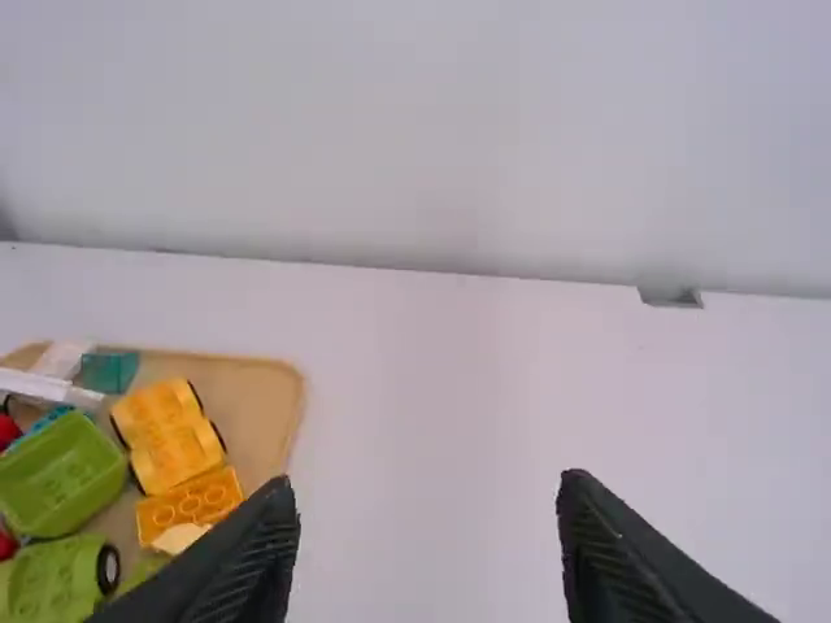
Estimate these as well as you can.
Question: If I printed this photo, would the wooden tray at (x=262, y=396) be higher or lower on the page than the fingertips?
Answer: higher

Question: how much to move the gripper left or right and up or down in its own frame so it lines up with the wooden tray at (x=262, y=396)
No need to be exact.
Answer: 139 mm to the left and 176 mm down

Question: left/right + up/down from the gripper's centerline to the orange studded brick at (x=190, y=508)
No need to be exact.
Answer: 158 mm to the left and 189 mm down

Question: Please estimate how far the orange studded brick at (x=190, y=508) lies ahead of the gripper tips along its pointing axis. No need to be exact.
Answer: 175 mm

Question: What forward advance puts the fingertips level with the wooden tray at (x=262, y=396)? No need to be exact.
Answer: 283 mm

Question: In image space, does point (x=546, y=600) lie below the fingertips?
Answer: yes

